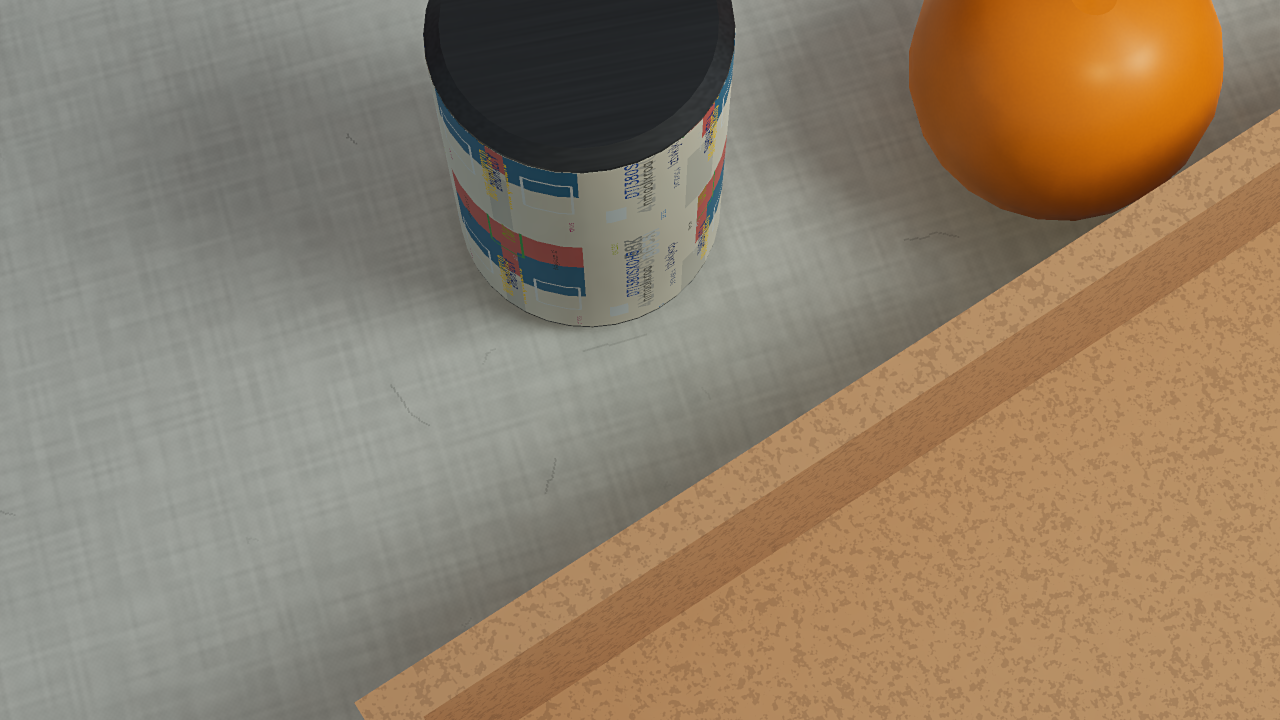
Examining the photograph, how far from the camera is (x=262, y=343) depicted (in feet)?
1.829

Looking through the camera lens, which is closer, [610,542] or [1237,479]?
[610,542]

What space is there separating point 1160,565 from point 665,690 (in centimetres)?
13.7

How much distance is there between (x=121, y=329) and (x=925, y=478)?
228mm

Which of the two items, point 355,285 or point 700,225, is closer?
point 700,225

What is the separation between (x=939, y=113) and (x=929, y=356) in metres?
0.084

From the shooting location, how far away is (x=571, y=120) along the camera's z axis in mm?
459

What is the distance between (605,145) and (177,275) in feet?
0.544

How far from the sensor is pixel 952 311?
56.1 centimetres

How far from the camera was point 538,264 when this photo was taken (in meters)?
0.517

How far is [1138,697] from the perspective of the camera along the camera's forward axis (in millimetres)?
521

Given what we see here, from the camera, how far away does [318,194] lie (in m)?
0.573

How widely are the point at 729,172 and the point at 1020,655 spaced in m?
0.160

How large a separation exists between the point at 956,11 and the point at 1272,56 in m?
0.124

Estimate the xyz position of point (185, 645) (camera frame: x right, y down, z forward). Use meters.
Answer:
(-0.121, 0.076, 0.529)

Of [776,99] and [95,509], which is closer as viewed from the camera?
[95,509]

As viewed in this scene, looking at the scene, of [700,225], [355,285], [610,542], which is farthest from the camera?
[355,285]

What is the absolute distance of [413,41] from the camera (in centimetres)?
59.0

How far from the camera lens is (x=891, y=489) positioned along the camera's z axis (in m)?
0.540

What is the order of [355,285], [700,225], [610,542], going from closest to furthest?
[610,542], [700,225], [355,285]

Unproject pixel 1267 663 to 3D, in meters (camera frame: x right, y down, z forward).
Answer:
(0.165, 0.080, 0.524)

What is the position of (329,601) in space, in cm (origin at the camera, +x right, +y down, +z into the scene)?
(-8.3, 6.5, 53.3)

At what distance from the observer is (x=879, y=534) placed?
536 millimetres
